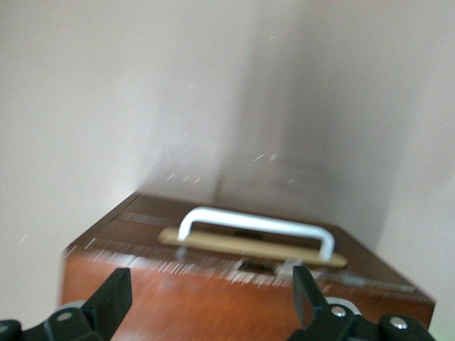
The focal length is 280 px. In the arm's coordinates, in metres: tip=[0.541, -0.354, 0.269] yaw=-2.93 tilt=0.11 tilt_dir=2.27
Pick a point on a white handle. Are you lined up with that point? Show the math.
White handle: at (202, 214)
Where the gripper would land: (213, 212)
Offset right in the image ≈ -0.011 m
Offset up in the image ≈ -0.003 m
Image right, in the arm's axes = (cos(yaw), sin(yaw)) = (cos(-2.93), sin(-2.93)) = (-0.978, -0.210)
Image up, in the arm's axes = (-sin(yaw), cos(yaw)) = (0.210, -0.978)
Move = offset right × image right + offset up × image up = -0.011 × (-0.978, -0.210) + (-0.003) × (0.210, -0.978) = (0.010, 0.005) m
Goal = tip + move = (0.541, -0.354) + (0.010, 0.005) = (0.551, -0.349) m
Length of the move = √(0.010² + 0.005²) = 0.011 m
Lined up (within 0.02 m)? 0.011 < 0.02, so yes
